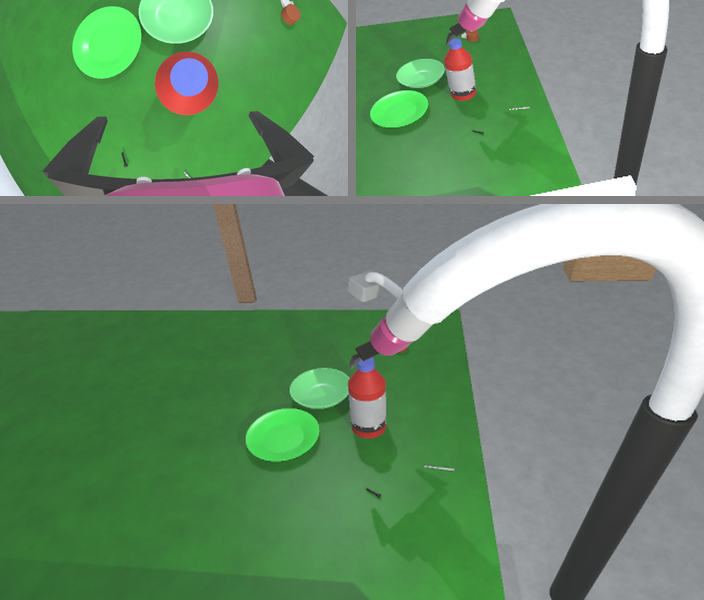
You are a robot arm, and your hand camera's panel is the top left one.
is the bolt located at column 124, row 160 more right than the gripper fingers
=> No
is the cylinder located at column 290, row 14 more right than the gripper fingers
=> Yes
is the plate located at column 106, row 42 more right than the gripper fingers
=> No
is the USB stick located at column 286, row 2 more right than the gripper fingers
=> Yes
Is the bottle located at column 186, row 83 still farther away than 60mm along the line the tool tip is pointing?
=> No
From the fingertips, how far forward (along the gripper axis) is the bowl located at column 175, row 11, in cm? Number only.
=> 24.7
